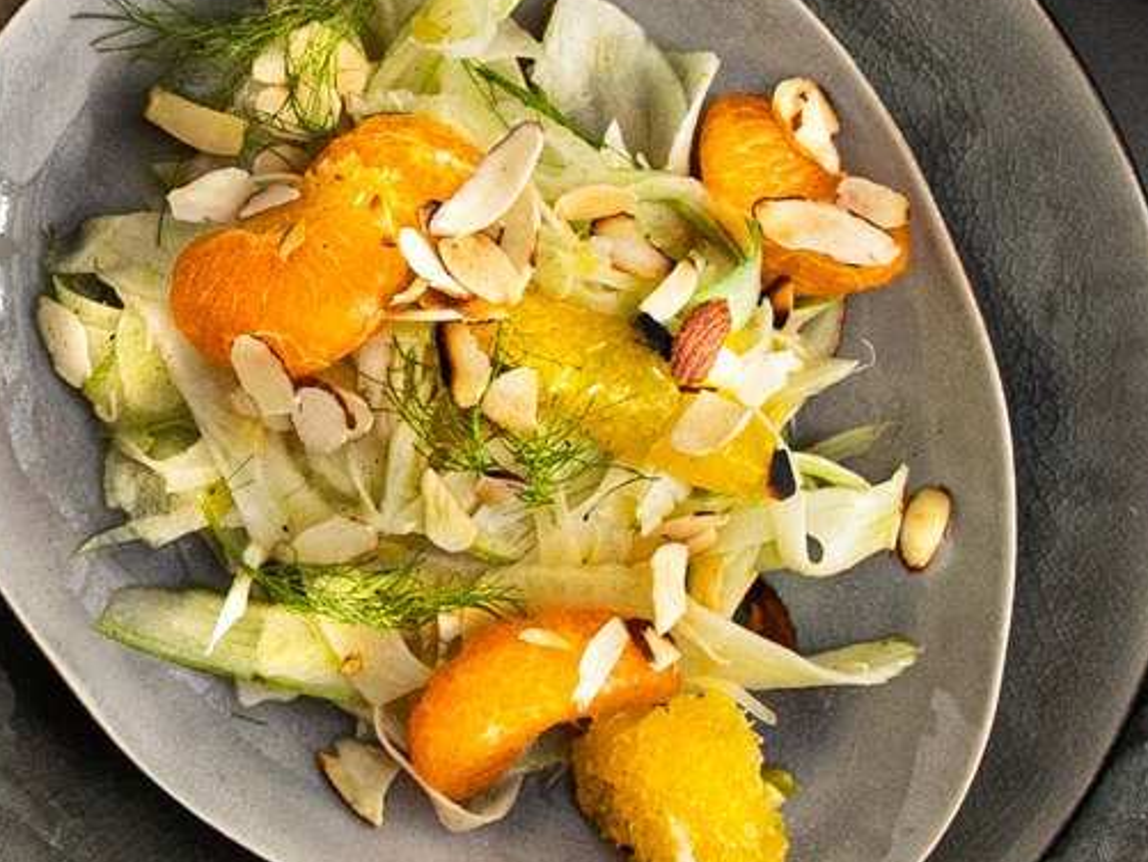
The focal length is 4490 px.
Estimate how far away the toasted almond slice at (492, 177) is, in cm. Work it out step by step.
Edge pixels: (538, 122), (437, 235)
Actual size ≈ 2.6 cm
Size in the image = √((538 - 437)² + (235 - 122)²) = 152 px
Depth = focal length × actual size / size in the image = 4490 × 2.6 / 152 = 76.8 cm
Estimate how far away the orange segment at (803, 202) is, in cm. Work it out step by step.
Edge pixels: (736, 93), (864, 290)
Actual size ≈ 4.1 cm
Size in the image = √((864 - 736)² + (290 - 93)²) = 235 px
Depth = focal length × actual size / size in the image = 4490 × 4.1 / 235 = 78.3 cm
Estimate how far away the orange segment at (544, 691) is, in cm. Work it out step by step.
Edge pixels: (408, 759), (641, 640)
Actual size ≈ 4.5 cm
Size in the image = √((641 - 408)² + (759 - 640)²) = 262 px
Depth = focal length × actual size / size in the image = 4490 × 4.5 / 262 = 77.1 cm
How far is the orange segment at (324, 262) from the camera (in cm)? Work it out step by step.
Edge pixels: (196, 349), (476, 145)
Actual size ≈ 6.0 cm
Size in the image = √((476 - 196)² + (349 - 145)²) = 346 px
Depth = focal length × actual size / size in the image = 4490 × 6.0 / 346 = 77.9 cm
